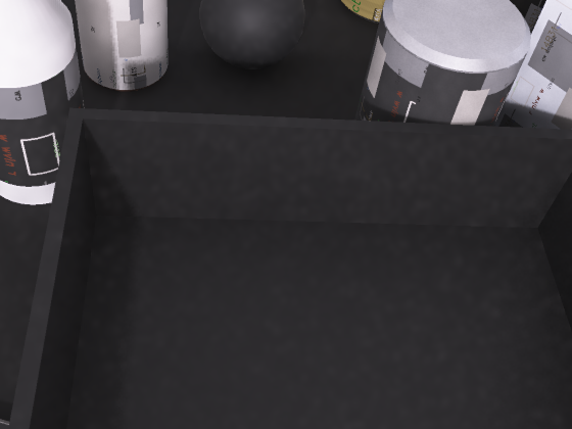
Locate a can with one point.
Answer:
(443, 54)

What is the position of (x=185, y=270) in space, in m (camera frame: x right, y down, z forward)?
(-0.052, 0.029, 0.381)

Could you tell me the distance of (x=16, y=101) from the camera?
0.34m

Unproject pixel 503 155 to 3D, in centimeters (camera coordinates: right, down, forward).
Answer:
(10.9, -3.0, 37.5)

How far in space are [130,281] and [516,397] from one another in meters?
0.20

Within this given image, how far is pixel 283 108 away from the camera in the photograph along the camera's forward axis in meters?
0.47

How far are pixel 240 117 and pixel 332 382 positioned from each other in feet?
0.43

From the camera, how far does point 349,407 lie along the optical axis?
1.131 feet

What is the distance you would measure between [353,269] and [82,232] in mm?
140

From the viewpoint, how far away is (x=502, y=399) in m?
0.35

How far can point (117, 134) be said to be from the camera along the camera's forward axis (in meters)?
0.35

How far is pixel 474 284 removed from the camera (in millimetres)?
396

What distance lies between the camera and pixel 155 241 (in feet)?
1.28

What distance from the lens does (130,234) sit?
391mm

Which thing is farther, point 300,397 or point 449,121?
point 449,121

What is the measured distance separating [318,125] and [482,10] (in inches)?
3.99

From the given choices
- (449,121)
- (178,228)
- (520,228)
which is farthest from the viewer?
(520,228)

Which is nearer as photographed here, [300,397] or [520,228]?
[300,397]
